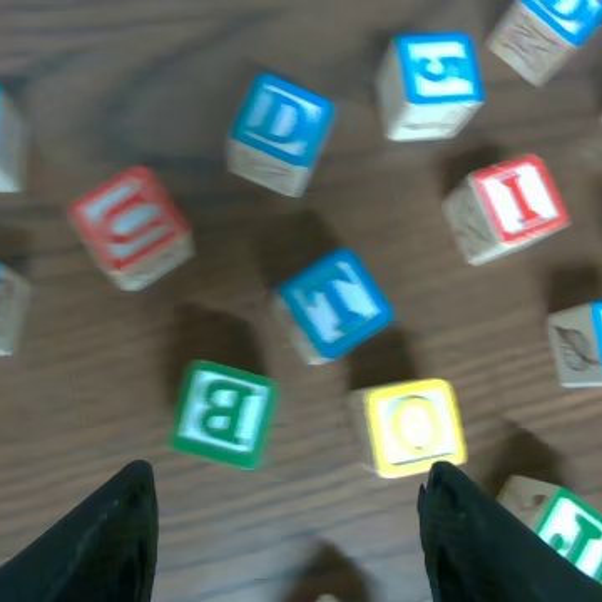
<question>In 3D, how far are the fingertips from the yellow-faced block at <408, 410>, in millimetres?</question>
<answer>95</answer>
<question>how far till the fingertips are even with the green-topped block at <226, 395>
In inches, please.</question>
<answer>2.9</answer>
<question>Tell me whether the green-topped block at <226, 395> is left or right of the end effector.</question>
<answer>left</answer>
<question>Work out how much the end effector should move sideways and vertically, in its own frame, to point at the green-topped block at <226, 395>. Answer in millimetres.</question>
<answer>left by 18 and down by 33</answer>
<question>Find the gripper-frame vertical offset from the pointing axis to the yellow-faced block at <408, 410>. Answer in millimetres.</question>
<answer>down by 39</answer>
